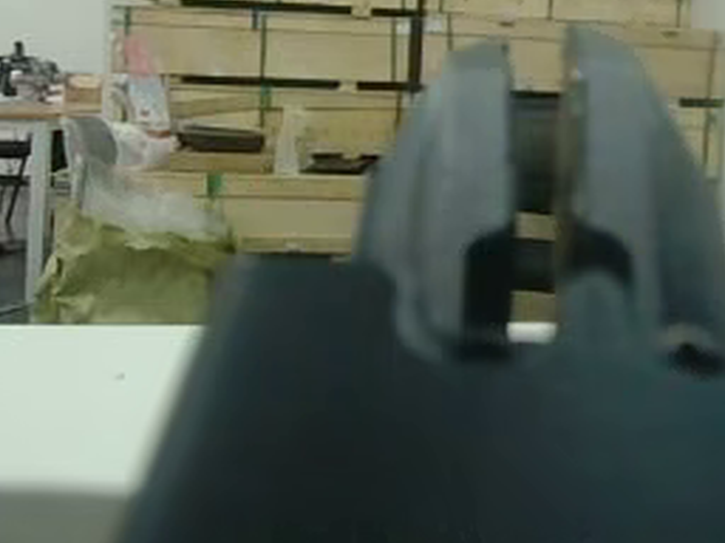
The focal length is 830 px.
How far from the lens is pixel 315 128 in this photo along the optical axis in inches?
100.14

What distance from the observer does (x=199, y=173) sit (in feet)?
8.430

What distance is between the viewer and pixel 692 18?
2.740 meters

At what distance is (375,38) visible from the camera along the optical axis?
250.0cm

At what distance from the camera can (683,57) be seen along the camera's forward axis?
101.55 inches

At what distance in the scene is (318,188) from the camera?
2.561 m

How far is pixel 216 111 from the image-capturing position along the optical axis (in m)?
2.543

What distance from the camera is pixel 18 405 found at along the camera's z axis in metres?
0.547

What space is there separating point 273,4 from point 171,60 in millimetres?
332

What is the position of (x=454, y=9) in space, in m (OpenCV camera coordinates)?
(0.267, -0.800, 2.492)

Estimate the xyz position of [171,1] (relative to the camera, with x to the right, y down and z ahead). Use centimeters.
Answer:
(-55.3, -78.3, 247.8)

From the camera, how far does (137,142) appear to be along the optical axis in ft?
8.340

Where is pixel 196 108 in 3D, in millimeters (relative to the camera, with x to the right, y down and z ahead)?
(-480, -479, 2540)
